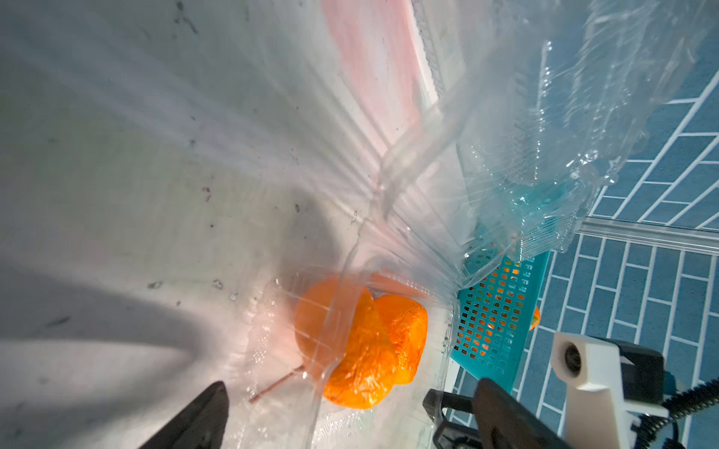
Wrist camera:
In gripper-forward terms, how far away is the orange at (403, 314) from the tips? Answer in millimeters. Just the number. 75
Find the left/right offset of the basket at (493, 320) relative to the tips of the gripper. Answer in millimeters. right by 217
Sideways, where's the orange at (403, 314) compared to the fingertips? Answer in millimeters. right by 36
How far forward of the tool tip is the basket, along the tool axis? Answer in millimeters. Just the number. 229
